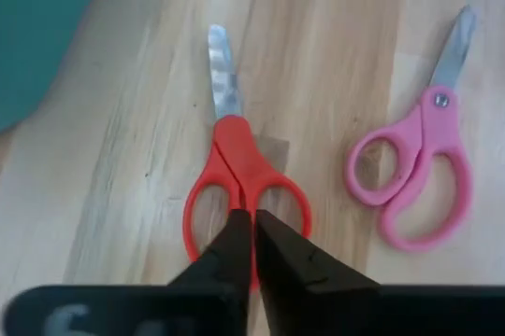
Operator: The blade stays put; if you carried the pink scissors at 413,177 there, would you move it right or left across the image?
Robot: Left.
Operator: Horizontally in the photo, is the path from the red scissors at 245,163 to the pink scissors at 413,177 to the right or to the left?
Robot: Right.
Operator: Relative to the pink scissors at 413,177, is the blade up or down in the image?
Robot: Up.
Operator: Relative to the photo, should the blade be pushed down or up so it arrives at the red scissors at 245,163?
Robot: Down.
